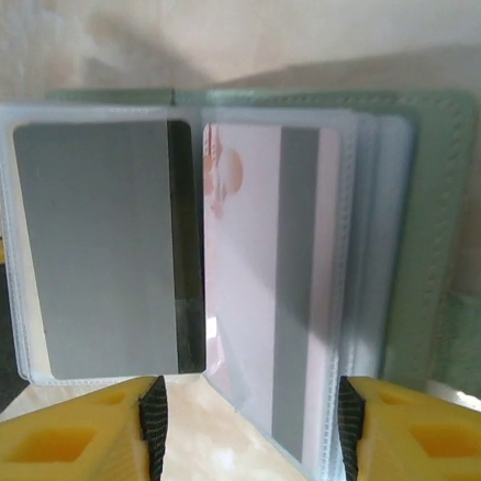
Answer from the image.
- Check the distance from my fingertips to the white credit card at column 250, row 273.
- 3.3 cm
- Must the jaws be moved left so they line up with the grey credit card at column 97, row 252? Answer yes or no.
- yes
- Quick one: depth of the grey credit card at column 97, row 252?
- 13.2 cm
- To point my fingers straight at the grey credit card at column 97, row 252, up or down in my image?
- up
